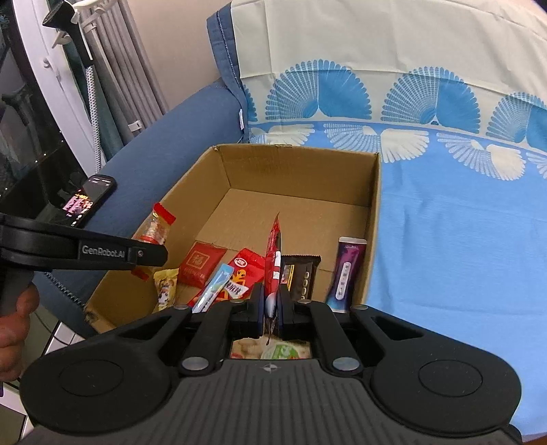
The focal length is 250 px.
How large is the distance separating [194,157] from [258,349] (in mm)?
362

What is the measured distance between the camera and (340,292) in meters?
0.29

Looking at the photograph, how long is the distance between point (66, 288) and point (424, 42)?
805 mm

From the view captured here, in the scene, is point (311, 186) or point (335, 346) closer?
point (335, 346)

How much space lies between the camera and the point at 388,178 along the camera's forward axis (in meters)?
0.46

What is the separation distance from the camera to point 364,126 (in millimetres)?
571

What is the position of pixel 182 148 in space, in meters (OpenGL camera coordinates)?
(-0.169, 0.153, -0.446)

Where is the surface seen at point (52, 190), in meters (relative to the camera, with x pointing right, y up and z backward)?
(-1.168, 0.205, -0.983)

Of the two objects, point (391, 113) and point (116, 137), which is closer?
point (391, 113)

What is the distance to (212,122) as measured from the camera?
52.1 cm

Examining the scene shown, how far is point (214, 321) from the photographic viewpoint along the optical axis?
81 millimetres

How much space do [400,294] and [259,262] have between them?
202mm

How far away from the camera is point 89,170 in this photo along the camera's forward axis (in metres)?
0.90

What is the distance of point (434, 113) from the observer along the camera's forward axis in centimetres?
48.2

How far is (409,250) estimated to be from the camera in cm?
35.0

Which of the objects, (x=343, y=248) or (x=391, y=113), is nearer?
(x=343, y=248)

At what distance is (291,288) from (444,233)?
27.1 centimetres
